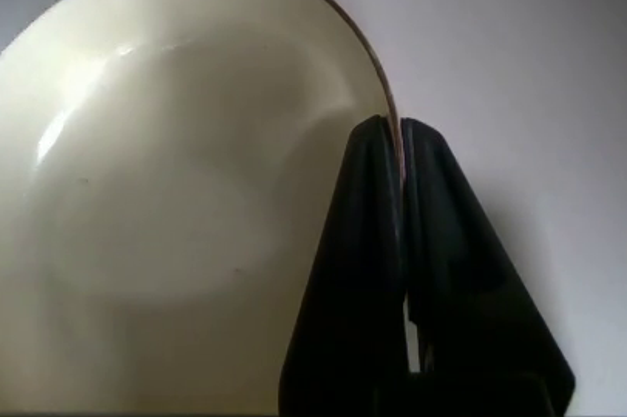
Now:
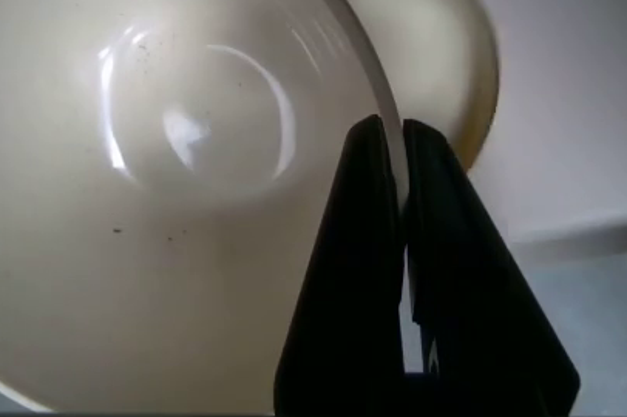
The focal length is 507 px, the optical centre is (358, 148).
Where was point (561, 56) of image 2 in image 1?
[514, 138]
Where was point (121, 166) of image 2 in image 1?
out of view
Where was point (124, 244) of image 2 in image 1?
out of view
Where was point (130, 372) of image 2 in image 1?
out of view
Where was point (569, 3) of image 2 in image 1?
[522, 61]
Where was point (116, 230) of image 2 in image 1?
out of view
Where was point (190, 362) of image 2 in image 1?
out of view
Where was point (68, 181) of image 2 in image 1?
out of view
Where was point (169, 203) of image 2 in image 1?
out of view
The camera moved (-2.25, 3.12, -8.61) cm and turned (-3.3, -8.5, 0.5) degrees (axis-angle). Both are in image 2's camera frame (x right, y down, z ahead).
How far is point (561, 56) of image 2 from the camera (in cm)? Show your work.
In image 1: (514, 138)
Lens distortion: small
Without the rotation = (514, 138) rotated by (3.3, 8.5, -0.5) degrees = (601, 105)
Disparity in y = 105 − 56 = 49 px
Pixels from centre = 105 − 148 = -43 px
Depth = (focal length × move down − pixels from centre × move ahead) / disparity = (507 × 3.12 − (-43) × (-8.61)) / 49 = (1581.84 − 370.23) / 49 = 1211.61 / 49 = 24.7 cm
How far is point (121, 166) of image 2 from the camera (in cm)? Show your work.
In image 1: out of view, so can't triangulate
Depth by eye ≈ 18.6 cm
